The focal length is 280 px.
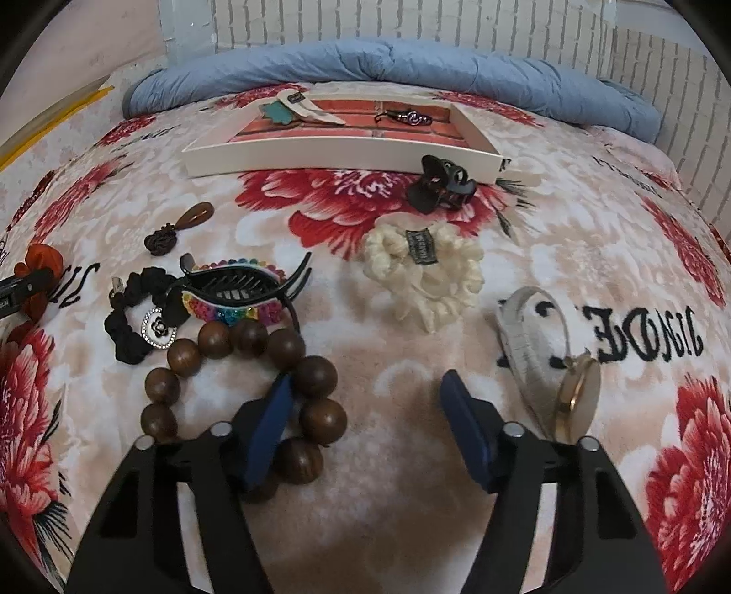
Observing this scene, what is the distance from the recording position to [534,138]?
14.47 inches

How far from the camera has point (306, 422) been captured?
97mm

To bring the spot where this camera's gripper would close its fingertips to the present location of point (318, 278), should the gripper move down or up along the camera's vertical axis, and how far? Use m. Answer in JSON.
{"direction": "up", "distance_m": 0.049}

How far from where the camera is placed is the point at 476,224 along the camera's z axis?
0.21 metres

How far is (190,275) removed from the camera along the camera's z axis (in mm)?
135

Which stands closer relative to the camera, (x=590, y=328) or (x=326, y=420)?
(x=326, y=420)

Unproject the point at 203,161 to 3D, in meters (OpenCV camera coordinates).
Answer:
(-0.172, -0.145, 0.234)

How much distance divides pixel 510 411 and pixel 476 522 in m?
0.06

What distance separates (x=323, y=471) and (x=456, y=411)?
56 mm

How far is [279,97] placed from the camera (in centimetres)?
32.0

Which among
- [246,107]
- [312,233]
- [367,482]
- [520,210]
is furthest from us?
[246,107]

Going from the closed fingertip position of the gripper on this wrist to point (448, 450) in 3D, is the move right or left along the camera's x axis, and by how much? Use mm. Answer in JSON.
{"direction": "right", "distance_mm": 33}

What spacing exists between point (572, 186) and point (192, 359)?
0.42m

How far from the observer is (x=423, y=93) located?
21.67 inches

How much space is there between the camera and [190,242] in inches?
7.38

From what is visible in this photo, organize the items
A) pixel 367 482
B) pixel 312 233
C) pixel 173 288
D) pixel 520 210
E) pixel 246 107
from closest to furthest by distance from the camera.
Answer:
pixel 367 482 → pixel 173 288 → pixel 312 233 → pixel 520 210 → pixel 246 107

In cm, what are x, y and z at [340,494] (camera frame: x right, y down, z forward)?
(-1.0, 7.3, 8.7)

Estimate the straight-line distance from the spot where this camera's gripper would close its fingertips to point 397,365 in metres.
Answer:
0.01

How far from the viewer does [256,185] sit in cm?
23.6

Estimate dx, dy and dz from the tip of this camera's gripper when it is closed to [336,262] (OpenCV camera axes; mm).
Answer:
(-19, -60, 43)

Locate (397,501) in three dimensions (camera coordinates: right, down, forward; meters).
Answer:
(0.012, 0.077, 0.087)

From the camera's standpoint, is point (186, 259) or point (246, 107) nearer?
point (186, 259)

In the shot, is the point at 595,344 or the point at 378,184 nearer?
the point at 595,344

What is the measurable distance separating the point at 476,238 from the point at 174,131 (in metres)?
0.61

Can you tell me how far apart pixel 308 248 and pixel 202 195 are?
150 mm

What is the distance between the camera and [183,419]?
0.11 metres

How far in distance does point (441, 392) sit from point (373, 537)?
0.07m
